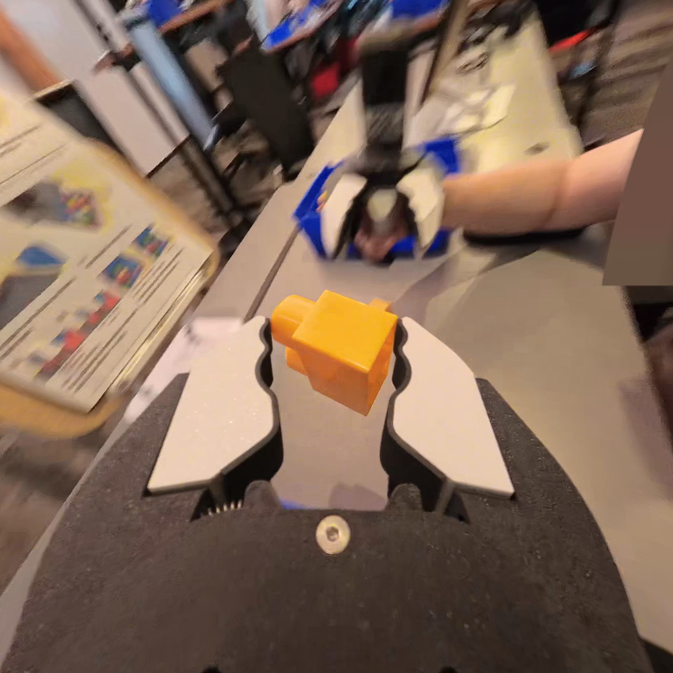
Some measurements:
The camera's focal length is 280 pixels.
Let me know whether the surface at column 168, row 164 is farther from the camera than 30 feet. no
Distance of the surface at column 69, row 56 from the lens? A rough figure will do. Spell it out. twelve feet
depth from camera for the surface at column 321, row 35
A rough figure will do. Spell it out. eleven feet
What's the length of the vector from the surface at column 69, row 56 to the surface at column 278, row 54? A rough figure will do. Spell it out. nine feet
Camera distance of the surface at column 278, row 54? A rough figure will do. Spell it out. eleven feet
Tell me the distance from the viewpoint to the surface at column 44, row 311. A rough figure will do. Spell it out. one foot
